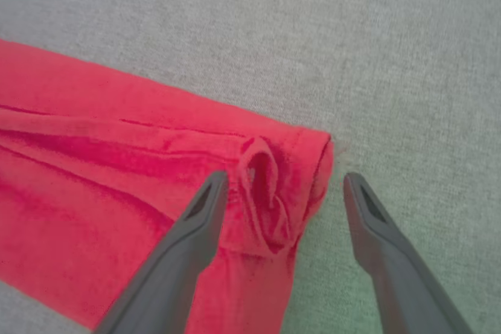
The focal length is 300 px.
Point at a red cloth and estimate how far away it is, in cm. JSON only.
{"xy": [267, 195], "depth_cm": 13.5}
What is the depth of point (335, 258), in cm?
13.2
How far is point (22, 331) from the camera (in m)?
0.135
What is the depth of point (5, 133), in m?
0.161
